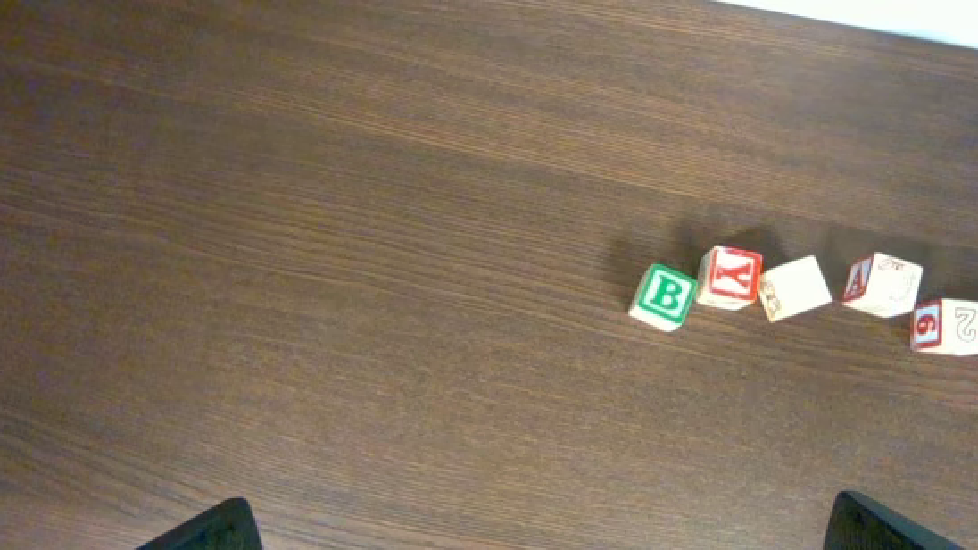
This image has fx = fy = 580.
Nudging the pale block seen at (793, 288) so it sits further from the image's vertical centre line means moving it which way, right or left?
=> right
On which side should I place a label so it sits over the red-lettered cube seen at (727, 274), right or left?
=> right
